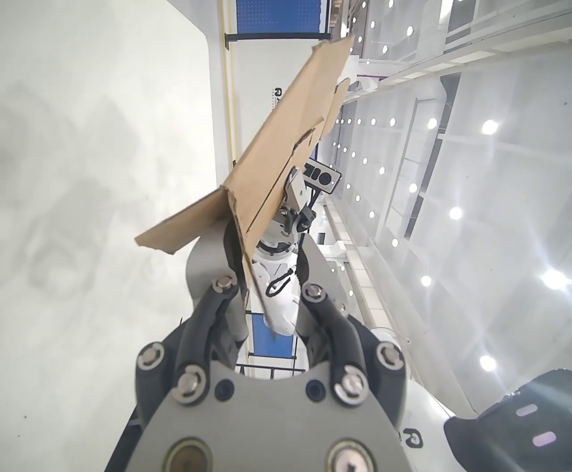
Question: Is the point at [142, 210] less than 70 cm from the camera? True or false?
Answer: True

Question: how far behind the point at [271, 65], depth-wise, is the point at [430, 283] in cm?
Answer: 160 cm

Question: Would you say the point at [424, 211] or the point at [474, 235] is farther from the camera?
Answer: The point at [424, 211]

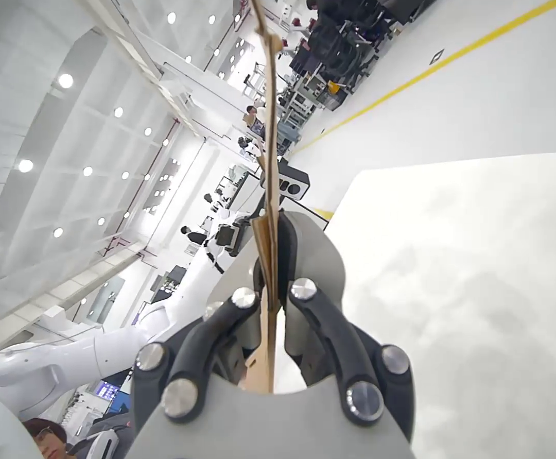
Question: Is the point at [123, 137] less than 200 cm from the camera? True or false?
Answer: False

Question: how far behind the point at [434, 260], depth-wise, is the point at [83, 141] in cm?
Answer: 449 cm

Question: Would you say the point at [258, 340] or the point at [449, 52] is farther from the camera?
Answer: The point at [449, 52]

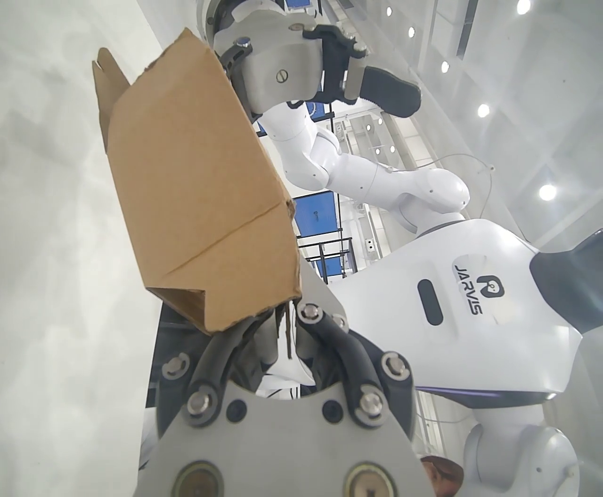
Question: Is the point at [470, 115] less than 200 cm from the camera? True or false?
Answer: False

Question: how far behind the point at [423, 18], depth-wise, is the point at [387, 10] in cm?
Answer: 60 cm

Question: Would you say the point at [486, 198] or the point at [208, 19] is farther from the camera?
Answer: The point at [486, 198]

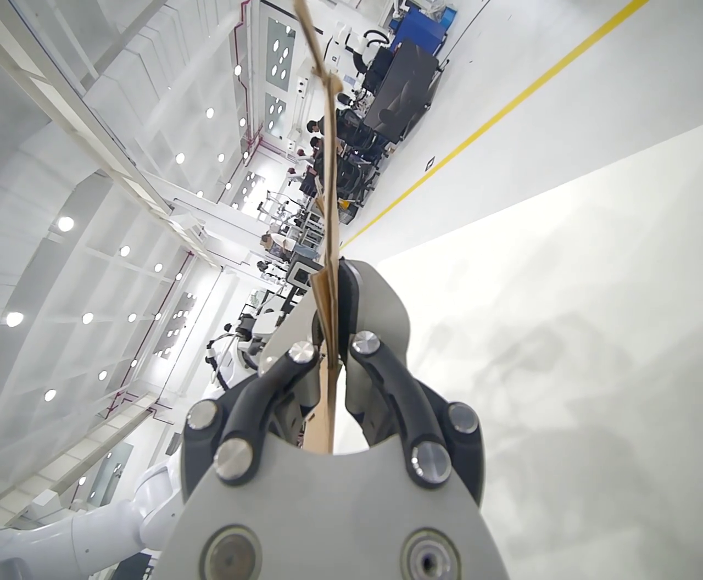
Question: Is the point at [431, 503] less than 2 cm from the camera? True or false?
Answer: False

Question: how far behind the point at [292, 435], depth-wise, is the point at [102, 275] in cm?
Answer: 505 cm

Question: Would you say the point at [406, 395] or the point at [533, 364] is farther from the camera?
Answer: The point at [533, 364]

